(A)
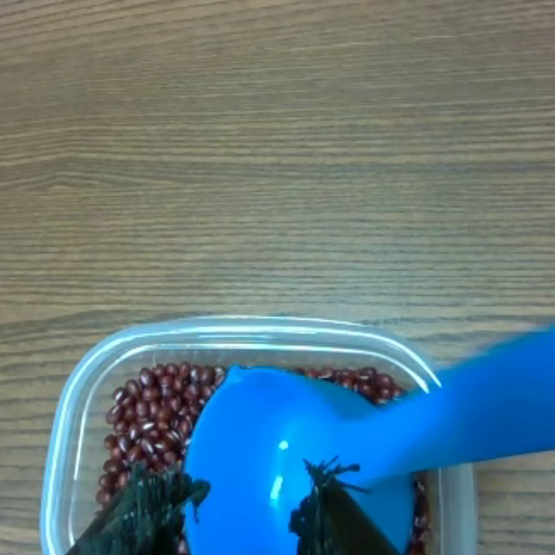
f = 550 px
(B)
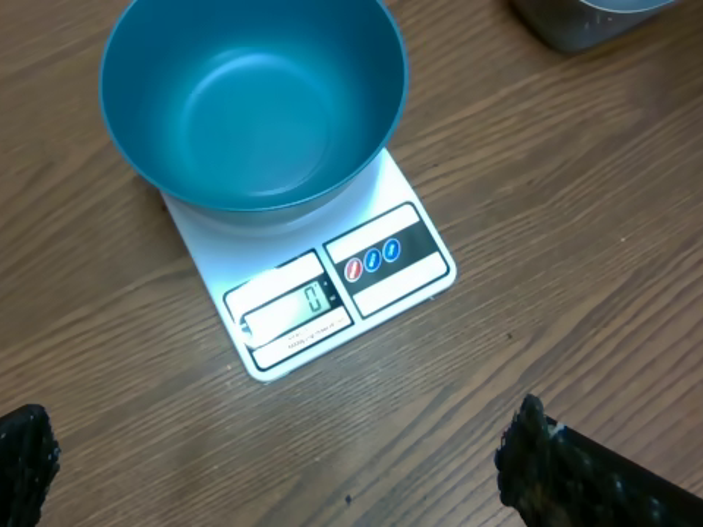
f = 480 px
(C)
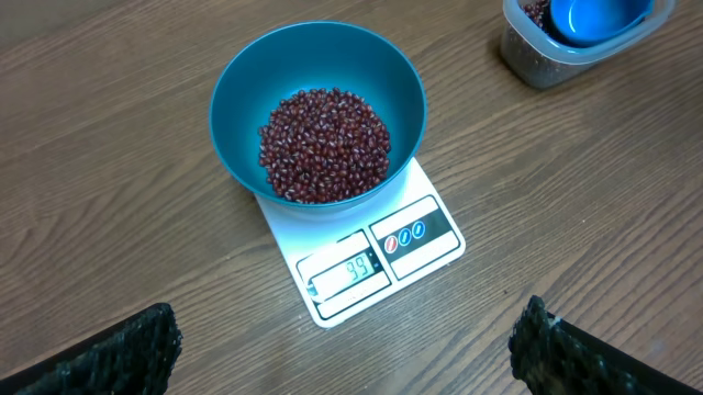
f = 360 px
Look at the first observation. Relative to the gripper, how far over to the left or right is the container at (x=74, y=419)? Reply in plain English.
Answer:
About 70 mm to the left.
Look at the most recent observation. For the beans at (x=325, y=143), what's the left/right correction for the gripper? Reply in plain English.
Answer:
It's 24 mm to the left.
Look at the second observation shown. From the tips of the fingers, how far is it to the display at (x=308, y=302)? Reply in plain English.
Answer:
The display at (x=308, y=302) is 212 mm away.
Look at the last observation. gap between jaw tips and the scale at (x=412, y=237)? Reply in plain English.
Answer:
238 mm from the fingertips.
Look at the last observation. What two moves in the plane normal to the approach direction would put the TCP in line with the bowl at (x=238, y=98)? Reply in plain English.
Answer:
The offset is 99 mm to the left and 14 mm up.
